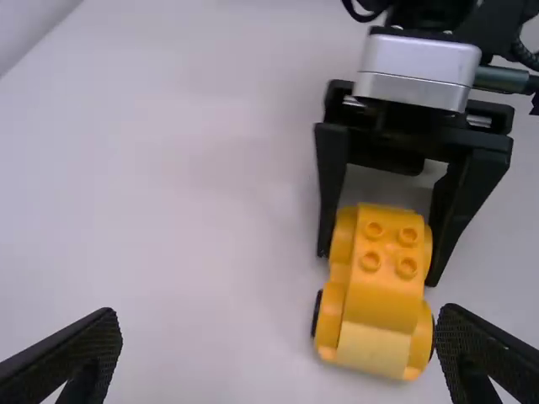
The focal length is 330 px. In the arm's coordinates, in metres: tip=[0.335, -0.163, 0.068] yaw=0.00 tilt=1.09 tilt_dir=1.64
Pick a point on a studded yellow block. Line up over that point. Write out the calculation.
Studded yellow block: pixel (373, 323)
Where the gripper would land: (306, 380)
Error right in the picture ≈ 0.036 m
Error up in the picture ≈ 0.018 m
Picture right, in the arm's axes = (cos(yaw), sin(yaw)) = (cos(0.00), sin(0.00)) = (1.000, 0.000)
Picture up, in the arm's axes = (-sin(yaw), cos(yaw)) = (0.000, 1.000)
Move = error right × picture right + error up × picture up = 0.036 × (1.000, 0.000) + 0.018 × (0.000, 1.000) = (0.036, 0.018) m
Goal = tip + move = (0.335, -0.163) + (0.036, 0.018) = (0.371, -0.145) m
Distance to move = √(0.036² + 0.018²) = 0.040 m
Lined up before the move (within 0.02 m)? 0.040 ≥ 0.02, so no
